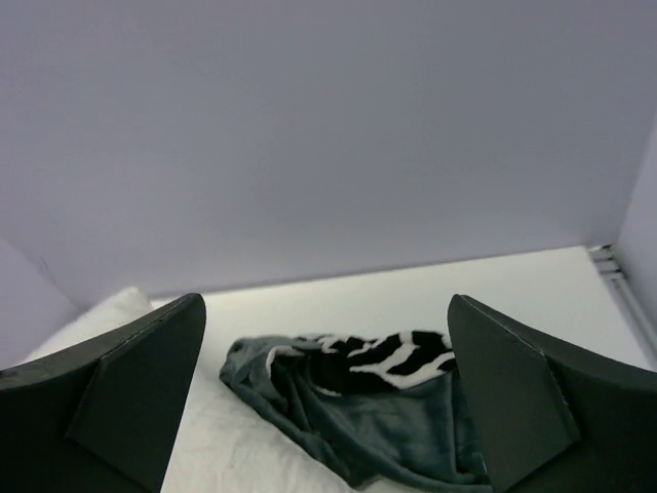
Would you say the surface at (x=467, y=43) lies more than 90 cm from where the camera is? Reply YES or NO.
NO

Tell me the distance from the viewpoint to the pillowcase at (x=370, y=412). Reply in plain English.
The pillowcase at (x=370, y=412) sits about 59.0 cm away.

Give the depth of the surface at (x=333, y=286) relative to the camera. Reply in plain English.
Close to 84.8 cm.

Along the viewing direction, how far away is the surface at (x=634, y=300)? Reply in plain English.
Roughly 67.3 cm from the viewpoint.

